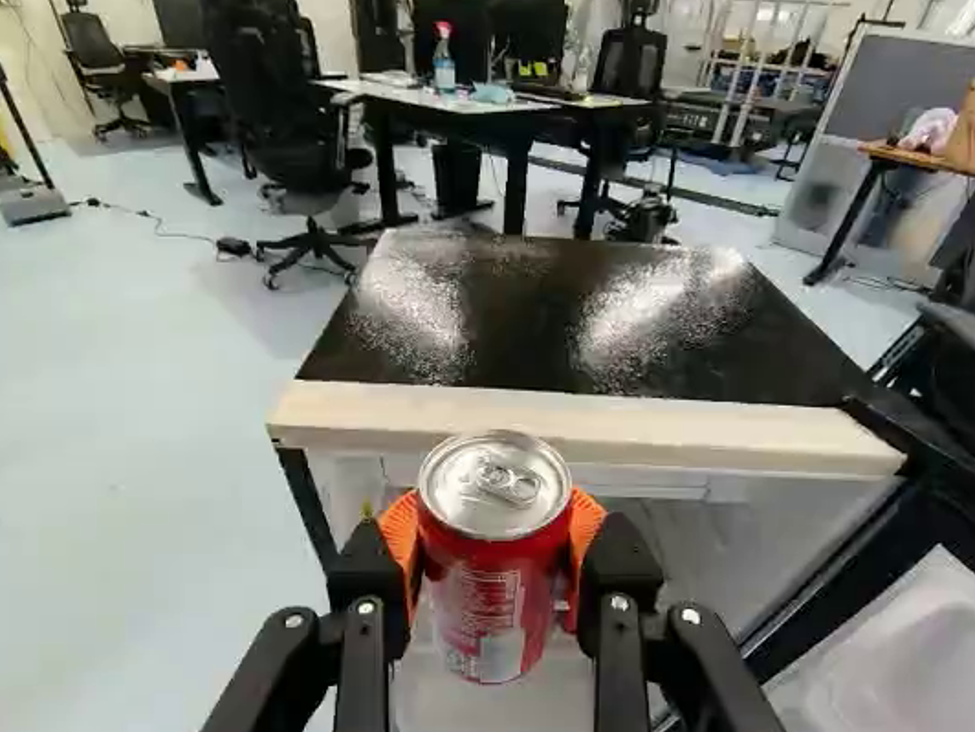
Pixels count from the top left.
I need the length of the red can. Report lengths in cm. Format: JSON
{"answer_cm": 11.3}
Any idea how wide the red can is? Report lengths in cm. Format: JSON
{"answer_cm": 4.9}
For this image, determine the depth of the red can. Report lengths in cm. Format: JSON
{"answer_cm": 16.3}
